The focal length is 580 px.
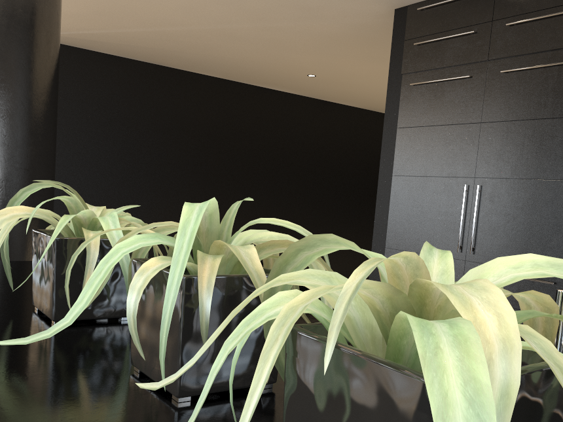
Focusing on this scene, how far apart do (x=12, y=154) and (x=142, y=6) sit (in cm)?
263

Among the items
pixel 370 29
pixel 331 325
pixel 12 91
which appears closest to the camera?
pixel 331 325

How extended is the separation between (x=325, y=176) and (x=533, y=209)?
5320mm

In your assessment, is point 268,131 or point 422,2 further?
point 268,131

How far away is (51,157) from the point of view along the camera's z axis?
2.88 m

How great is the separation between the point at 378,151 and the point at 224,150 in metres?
2.79

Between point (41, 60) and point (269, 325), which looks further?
point (41, 60)

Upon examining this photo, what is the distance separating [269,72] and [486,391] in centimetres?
688

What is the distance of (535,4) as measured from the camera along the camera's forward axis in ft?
11.2

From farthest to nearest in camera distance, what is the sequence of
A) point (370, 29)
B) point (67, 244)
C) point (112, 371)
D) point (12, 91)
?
1. point (370, 29)
2. point (12, 91)
3. point (67, 244)
4. point (112, 371)

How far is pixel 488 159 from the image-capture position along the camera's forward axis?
3.60 metres

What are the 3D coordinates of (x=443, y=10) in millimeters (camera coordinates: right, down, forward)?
(1076, -1324, 3952)

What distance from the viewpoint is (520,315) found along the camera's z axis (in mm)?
426

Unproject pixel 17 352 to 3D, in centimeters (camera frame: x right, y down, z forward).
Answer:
(-36, 20, 78)

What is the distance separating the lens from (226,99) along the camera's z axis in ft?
24.6

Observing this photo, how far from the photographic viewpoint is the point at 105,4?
4.83 metres

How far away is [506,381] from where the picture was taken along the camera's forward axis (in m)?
0.29

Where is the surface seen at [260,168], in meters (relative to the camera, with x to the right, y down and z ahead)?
(-0.28, -0.57, 7.88)

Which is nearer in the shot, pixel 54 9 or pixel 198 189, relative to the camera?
pixel 54 9

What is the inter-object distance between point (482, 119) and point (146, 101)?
172 inches

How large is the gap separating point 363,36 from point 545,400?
5.03m

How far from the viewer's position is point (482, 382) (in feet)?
0.82

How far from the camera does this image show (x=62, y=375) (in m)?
0.71
